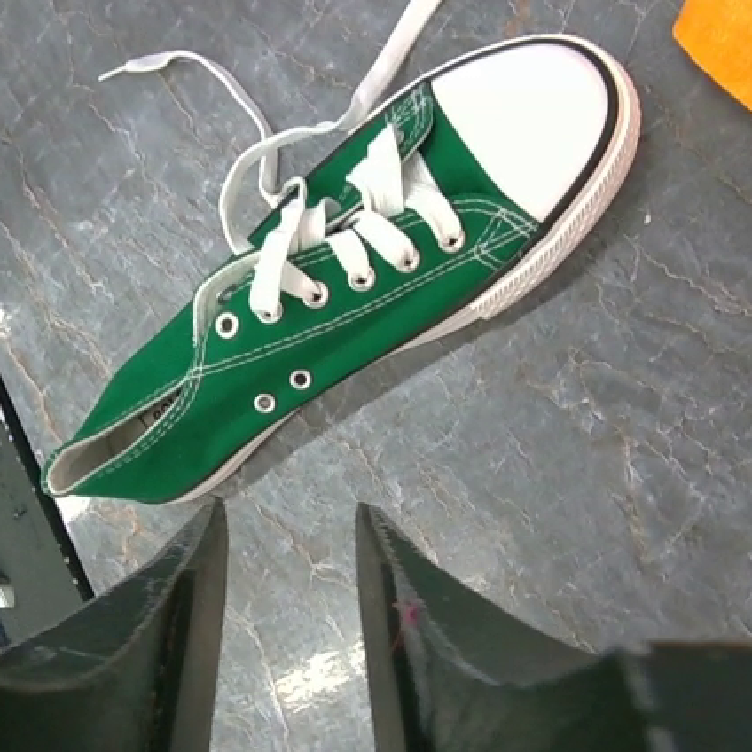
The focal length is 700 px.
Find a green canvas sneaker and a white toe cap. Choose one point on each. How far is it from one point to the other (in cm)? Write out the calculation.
Green canvas sneaker: at (477, 176), depth: about 24.1 cm
White toe cap: at (525, 107), depth: about 23.8 cm
Gap across the image: about 2.8 cm
Depth gap = 24.1 - 23.8 = 0.3 cm
Straight-line distance = sqrt(gap across the image^2 + depth gap^2) = sqrt(2.8^2 + 0.3^2) = 2.8 cm
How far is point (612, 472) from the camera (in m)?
0.27
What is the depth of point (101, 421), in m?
0.28
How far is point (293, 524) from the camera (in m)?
0.31
